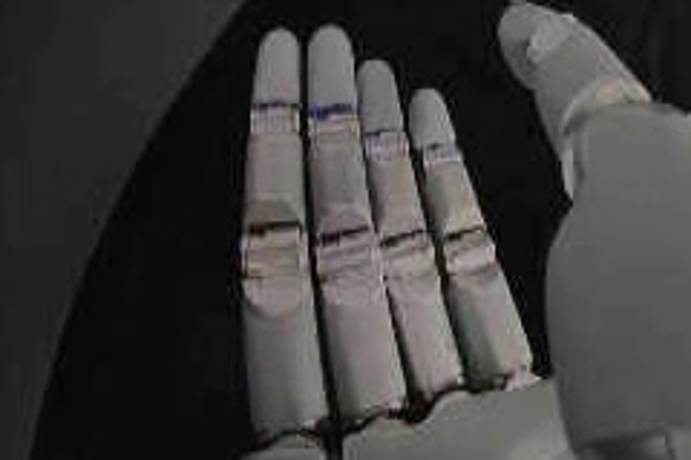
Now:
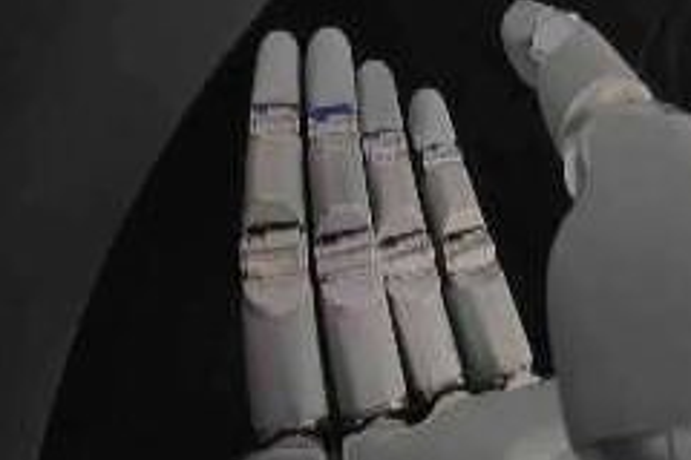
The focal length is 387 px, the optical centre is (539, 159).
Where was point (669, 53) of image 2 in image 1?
[651, 53]
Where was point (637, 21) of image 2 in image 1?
[618, 22]
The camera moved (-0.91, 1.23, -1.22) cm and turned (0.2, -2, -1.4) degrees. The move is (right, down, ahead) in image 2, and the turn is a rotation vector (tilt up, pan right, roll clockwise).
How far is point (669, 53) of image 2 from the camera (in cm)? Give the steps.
Match in image 1: (651, 53)
Lens distortion: too large to triangulate
Depth by eye ≈ 78.6 cm
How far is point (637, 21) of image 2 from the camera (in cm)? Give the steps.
Match in image 1: (618, 22)
Lens distortion: too large to triangulate
Depth by eye ≈ 76.7 cm
